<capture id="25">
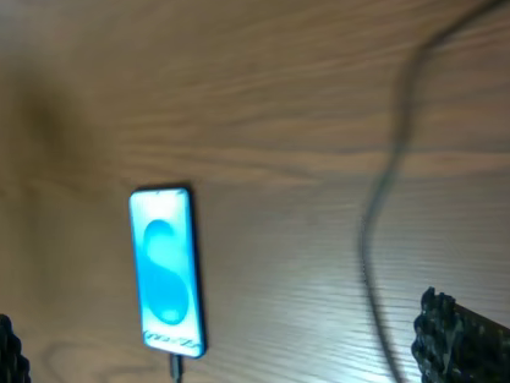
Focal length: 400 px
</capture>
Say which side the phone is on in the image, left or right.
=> left
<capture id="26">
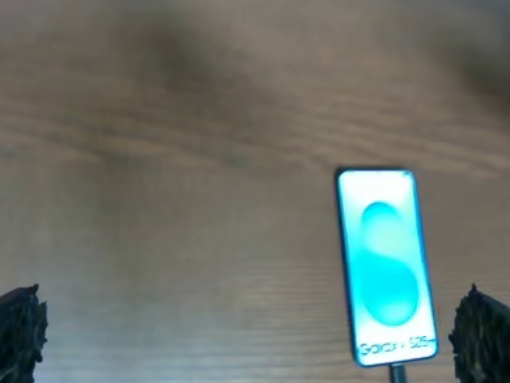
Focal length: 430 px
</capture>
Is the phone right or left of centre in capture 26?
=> right
